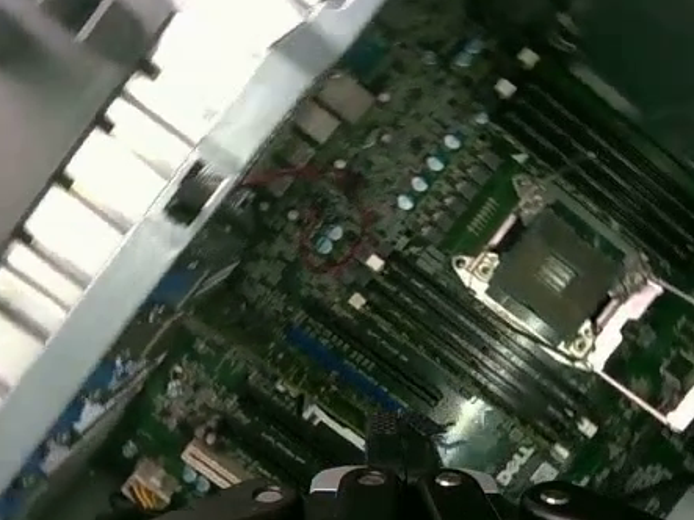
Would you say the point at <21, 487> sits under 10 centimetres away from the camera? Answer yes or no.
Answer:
No.
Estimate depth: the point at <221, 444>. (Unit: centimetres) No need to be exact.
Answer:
35 centimetres.
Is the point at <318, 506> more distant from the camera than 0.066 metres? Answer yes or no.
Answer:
Yes.
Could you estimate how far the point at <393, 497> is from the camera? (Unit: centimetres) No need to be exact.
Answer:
10 centimetres.
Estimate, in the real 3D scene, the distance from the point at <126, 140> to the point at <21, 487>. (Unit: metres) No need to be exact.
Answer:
0.19 metres.
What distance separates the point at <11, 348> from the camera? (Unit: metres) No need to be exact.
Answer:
0.36 metres.
